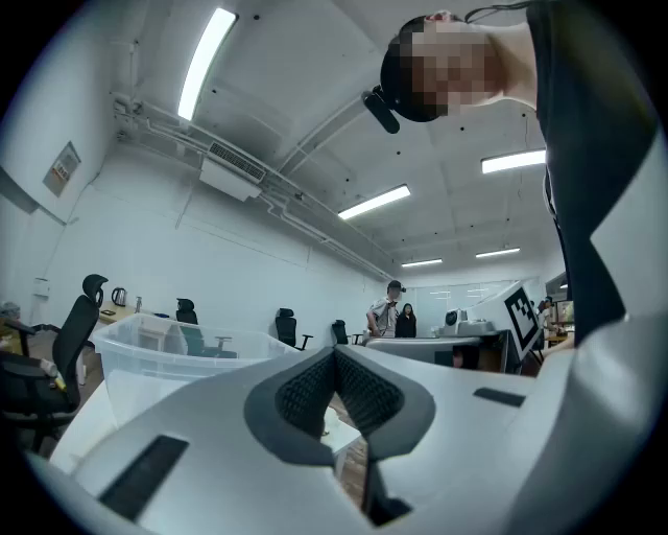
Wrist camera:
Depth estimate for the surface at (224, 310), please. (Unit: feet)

Around 7.0 ft.

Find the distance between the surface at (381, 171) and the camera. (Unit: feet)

Maybe 8.1 ft.

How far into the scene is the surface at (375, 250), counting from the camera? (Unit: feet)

16.6 ft or so.

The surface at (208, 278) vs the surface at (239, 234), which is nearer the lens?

The surface at (208, 278) is closer.

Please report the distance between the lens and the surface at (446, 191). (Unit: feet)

About 8.6 ft.

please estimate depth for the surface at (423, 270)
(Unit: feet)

16.8 ft or so.

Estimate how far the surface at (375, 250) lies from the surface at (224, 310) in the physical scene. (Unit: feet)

Approximately 14.4 ft.

